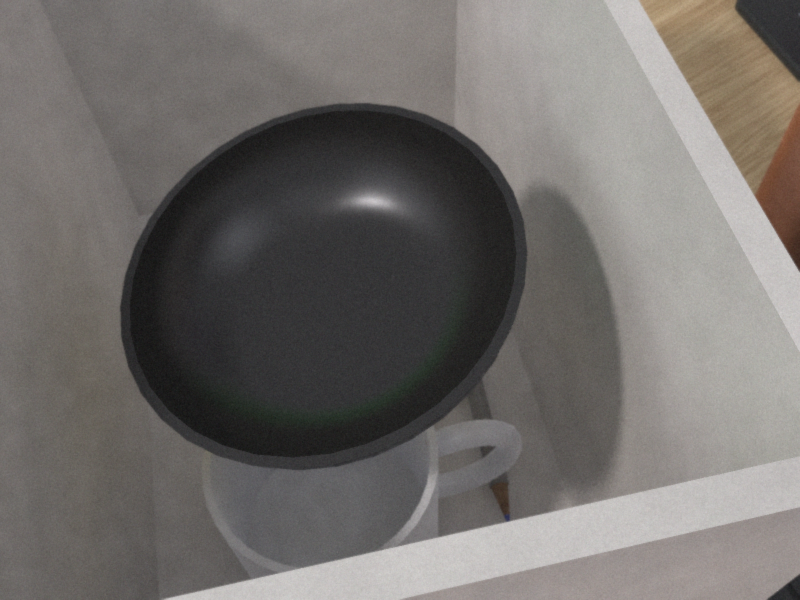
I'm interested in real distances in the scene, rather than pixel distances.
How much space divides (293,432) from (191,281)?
0.208 feet

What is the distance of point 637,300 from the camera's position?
0.24m

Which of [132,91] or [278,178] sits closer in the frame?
[278,178]

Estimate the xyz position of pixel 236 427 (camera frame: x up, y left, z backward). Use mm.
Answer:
(-36, 46, -237)

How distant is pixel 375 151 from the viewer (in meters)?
0.27

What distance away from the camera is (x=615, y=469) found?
298 mm

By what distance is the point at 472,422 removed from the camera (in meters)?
0.32

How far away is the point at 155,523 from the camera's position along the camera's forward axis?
37.4 centimetres

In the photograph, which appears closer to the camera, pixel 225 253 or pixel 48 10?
pixel 225 253

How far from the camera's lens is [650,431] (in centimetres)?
25.6

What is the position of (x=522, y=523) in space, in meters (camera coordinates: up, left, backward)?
(-0.039, -0.022, -0.148)

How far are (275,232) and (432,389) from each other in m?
0.08

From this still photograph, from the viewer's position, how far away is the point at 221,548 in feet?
1.20

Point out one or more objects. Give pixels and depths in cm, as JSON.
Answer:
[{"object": "bowl", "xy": [324, 286], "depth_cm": 26.7}]

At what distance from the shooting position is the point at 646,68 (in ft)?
0.69

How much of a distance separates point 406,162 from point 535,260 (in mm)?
102

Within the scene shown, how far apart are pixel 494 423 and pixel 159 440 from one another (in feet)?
0.55

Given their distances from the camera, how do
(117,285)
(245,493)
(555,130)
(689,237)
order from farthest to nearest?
(117,285), (245,493), (555,130), (689,237)
